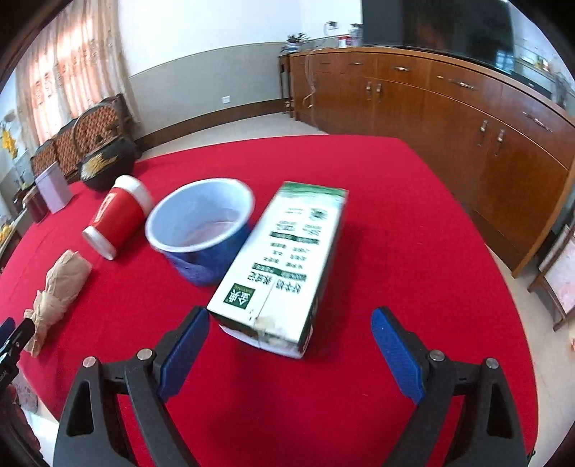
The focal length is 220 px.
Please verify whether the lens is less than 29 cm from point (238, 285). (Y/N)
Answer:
Y
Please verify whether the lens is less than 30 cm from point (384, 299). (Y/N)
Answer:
Y
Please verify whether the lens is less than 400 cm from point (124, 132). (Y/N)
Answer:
Y
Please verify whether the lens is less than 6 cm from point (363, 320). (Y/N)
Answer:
N
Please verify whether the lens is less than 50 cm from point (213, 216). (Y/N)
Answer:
Y
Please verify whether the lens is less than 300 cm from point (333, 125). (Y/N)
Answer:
Y
